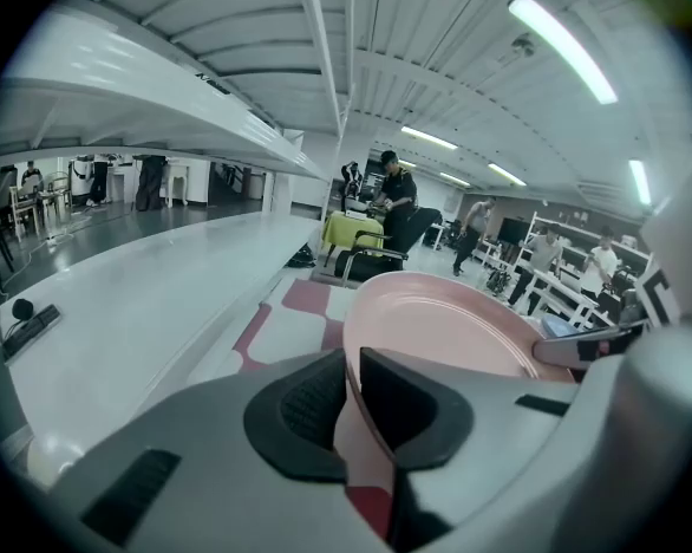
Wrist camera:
Depth estimate for the surface at (275,155), please. [inches] A rough figure will do. -> 15 in
how far away is the surface at (314,331) from the camera in this shot
[inches] A rough figure will do. -> 8 in
Which object, the surface at (392,214) or the surface at (400,239), has more distance to the camera? -> the surface at (392,214)
What's the z-distance of the surface at (374,261) from the camera, in inches? A rough figure will do. -> 53 in
Which of these is closer to the viewer: the surface at (319,290) or the surface at (209,286)? -> the surface at (319,290)
